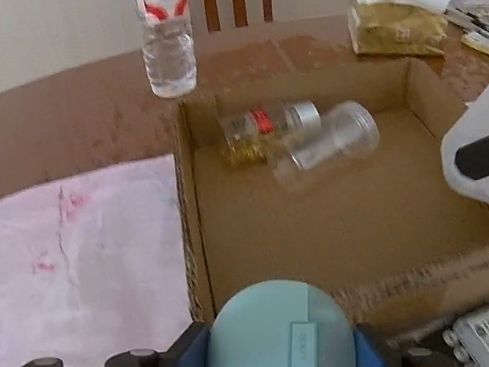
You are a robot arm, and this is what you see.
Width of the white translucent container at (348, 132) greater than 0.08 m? No
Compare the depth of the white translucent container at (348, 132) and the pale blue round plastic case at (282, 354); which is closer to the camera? The pale blue round plastic case
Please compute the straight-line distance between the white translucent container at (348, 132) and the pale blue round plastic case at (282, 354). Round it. 27 cm
